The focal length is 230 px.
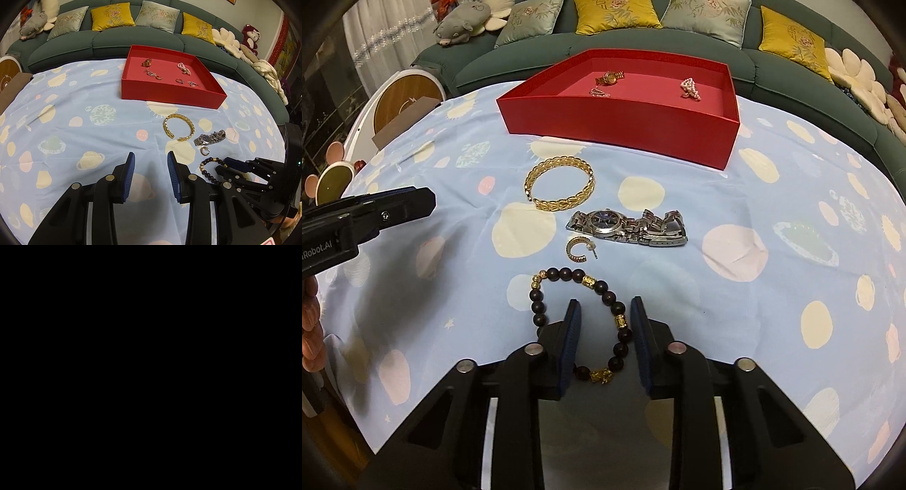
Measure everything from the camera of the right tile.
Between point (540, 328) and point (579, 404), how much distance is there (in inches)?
1.88

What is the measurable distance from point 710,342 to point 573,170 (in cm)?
16.4

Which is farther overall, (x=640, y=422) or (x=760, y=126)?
(x=760, y=126)

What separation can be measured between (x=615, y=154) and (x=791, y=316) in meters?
0.186

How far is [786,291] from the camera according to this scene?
0.117 metres

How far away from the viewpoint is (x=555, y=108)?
189 millimetres

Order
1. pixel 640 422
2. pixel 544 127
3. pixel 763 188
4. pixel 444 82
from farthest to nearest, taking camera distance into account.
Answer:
pixel 444 82 → pixel 544 127 → pixel 763 188 → pixel 640 422

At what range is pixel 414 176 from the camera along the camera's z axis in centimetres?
23.3

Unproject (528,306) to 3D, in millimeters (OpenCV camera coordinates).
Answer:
(-46, 38, 131)

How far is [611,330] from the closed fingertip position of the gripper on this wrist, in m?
0.014

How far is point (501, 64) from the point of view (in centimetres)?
74.7

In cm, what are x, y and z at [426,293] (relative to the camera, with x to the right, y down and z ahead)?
(-13.9, 3.8, 14.0)

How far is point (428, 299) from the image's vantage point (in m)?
0.138

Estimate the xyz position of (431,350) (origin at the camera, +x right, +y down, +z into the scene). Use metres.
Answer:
(-0.121, 0.074, 0.117)

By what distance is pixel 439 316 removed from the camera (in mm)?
130

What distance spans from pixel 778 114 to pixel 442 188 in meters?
0.469

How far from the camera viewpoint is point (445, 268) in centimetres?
15.1

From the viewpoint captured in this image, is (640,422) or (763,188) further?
(763,188)

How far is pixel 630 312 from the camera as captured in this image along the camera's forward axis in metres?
0.122

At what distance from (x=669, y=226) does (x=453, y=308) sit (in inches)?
6.20

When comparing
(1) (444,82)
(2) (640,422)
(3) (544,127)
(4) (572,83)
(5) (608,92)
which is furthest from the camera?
(1) (444,82)

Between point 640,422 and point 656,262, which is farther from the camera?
point 656,262

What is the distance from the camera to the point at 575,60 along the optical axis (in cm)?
28.6

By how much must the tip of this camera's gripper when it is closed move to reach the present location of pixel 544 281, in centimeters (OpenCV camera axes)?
(-3.8, -1.4, 1.0)

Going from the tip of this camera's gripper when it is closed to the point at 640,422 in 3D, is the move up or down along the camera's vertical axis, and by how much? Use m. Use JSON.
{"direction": "down", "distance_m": 0.054}

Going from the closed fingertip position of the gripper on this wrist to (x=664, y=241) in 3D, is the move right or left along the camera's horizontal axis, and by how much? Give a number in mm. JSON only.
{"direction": "right", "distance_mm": 37}

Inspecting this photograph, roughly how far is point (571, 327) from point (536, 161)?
163 millimetres
